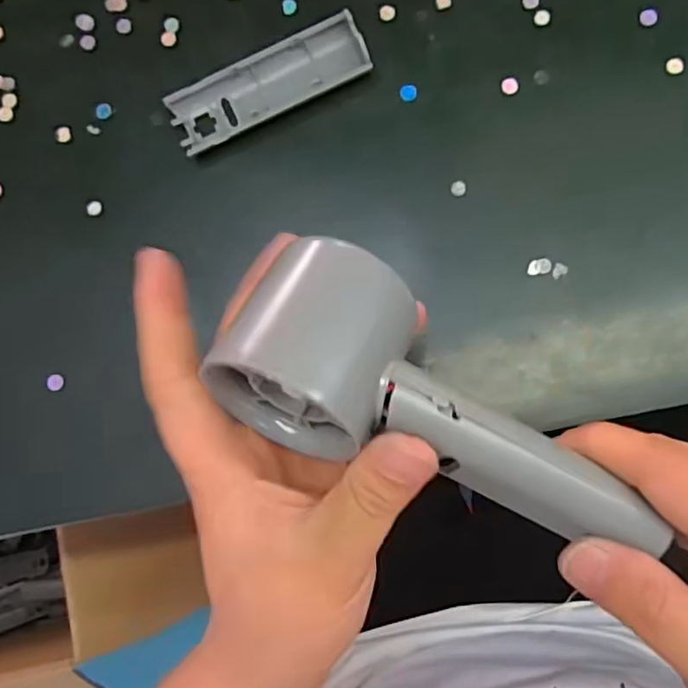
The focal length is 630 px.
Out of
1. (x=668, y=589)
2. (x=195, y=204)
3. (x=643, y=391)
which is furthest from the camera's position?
(x=195, y=204)

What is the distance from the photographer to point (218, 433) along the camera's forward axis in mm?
213

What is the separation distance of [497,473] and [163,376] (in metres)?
0.11

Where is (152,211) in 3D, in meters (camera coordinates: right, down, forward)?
(-0.099, -0.069, 0.342)

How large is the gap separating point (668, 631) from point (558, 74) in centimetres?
26.6

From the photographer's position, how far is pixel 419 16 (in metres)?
0.34

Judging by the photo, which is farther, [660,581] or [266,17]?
[266,17]

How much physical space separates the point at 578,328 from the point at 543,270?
0.03 metres

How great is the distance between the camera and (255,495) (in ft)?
0.68

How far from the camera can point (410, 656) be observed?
15.83 inches

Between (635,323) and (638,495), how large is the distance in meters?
0.12

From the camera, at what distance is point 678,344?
0.29 m

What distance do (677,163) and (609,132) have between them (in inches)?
1.46

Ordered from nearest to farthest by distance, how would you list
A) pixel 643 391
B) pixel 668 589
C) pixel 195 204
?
pixel 668 589, pixel 643 391, pixel 195 204

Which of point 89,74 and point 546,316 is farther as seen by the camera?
point 89,74

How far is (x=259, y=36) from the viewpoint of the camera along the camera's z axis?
351mm

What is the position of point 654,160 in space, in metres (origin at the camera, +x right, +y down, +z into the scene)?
(0.156, -0.092, 0.308)

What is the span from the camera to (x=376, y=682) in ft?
1.31

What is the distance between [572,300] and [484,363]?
0.176ft

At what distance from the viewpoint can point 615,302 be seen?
11.72 inches

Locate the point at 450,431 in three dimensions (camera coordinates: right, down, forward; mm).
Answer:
(34, 28, 194)

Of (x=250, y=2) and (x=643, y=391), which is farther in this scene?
(x=250, y=2)

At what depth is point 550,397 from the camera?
294 millimetres
